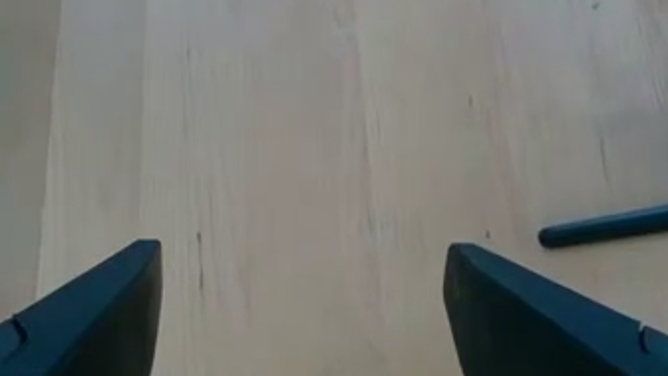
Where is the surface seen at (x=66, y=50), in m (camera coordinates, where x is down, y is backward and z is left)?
(-0.064, -0.282, 0.124)

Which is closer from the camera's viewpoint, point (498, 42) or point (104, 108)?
point (498, 42)

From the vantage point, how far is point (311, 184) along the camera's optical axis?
23.7 centimetres

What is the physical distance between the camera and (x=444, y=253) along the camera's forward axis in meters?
0.220

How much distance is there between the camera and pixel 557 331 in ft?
0.260

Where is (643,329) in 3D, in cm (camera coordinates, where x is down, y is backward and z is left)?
(1.6, -8.1, -3.6)

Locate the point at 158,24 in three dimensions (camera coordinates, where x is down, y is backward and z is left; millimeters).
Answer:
(-72, -273, 78)

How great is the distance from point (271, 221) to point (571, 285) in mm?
100

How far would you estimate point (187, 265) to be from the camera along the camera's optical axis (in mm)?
240

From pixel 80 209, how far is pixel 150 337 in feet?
0.597

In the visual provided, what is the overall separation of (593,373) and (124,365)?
55 millimetres

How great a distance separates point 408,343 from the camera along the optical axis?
0.215 meters

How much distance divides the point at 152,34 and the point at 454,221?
151 millimetres

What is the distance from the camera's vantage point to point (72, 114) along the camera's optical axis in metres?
0.271

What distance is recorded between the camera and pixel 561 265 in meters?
0.211

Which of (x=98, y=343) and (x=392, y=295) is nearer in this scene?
(x=98, y=343)

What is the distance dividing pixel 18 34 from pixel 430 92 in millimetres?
199

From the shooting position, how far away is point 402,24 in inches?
9.65

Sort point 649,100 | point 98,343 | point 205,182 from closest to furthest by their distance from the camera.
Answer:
point 98,343 < point 649,100 < point 205,182

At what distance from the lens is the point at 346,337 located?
22.0 centimetres

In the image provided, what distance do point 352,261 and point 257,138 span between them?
6.1 cm

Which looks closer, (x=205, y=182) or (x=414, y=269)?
(x=414, y=269)

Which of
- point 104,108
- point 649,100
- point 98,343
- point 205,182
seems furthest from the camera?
point 104,108
